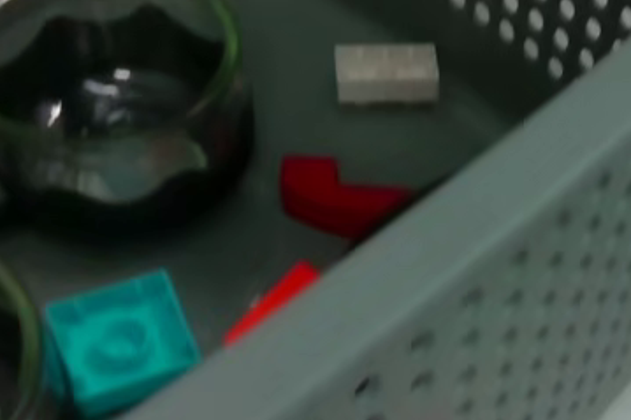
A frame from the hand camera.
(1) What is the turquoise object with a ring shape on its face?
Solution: A toy block
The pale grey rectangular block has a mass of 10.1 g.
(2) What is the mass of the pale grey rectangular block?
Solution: The pale grey rectangular block has a mass of 10.1 g.
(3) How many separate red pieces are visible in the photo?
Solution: There are two separate red pieces visible.
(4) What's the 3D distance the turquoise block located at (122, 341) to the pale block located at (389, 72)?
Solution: About 123 mm, straight-line.
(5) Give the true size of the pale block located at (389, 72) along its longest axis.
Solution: 32 mm, roughly.
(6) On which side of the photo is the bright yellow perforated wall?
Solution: The perforated wall is grey, on the right.
